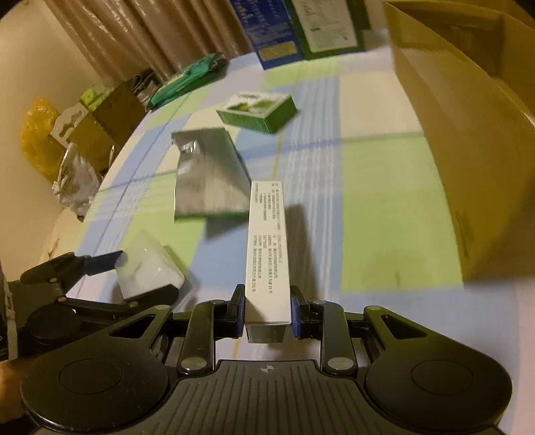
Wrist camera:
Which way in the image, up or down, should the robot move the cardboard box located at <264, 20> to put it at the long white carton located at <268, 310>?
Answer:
down
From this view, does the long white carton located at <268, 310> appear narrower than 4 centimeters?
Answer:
Yes.
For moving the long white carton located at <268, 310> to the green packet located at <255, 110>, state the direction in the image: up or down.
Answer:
up
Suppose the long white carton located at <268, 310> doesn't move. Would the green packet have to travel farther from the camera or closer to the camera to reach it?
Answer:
closer
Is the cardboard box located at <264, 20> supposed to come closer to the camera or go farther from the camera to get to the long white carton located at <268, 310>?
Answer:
closer
